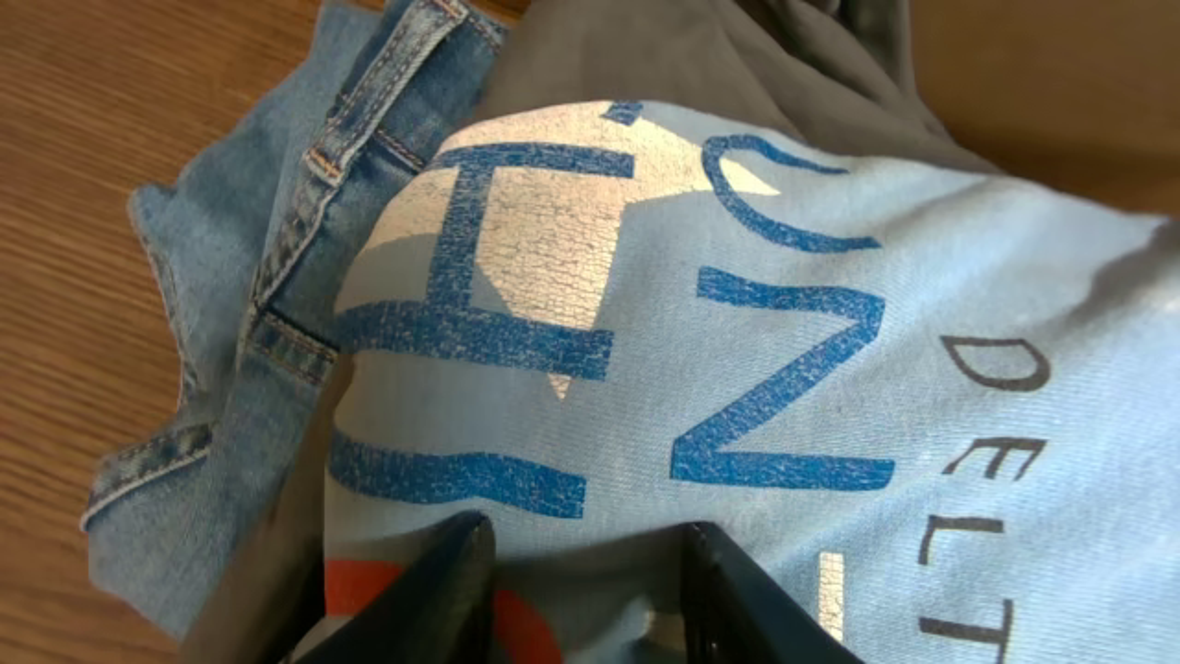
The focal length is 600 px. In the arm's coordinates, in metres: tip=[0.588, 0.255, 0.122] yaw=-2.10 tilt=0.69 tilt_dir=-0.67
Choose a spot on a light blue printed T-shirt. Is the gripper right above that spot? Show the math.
Light blue printed T-shirt: pixel (775, 316)
Spot straight below the gripper: (586, 545)
Offset right in the image ≈ 0.032 m
Offset up in the image ≈ 0.038 m
Image right, in the arm's axes = (cos(yaw), sin(yaw)) = (cos(-2.10), sin(-2.10)) = (-0.505, -0.863)
Image up, in the arm's axes = (-sin(yaw), cos(yaw)) = (0.863, -0.505)
Move = offset right × image right + offset up × image up = 0.032 × (-0.505, -0.863) + 0.038 × (0.863, -0.505) = (0.017, -0.047) m
Goal = tip + move = (0.588, 0.255) + (0.017, -0.047) = (0.605, 0.208) m
Distance to move = √(0.017² + (-0.047)²) = 0.050 m
Lined up (within 0.02 m)? 0.050 ≥ 0.02, so no
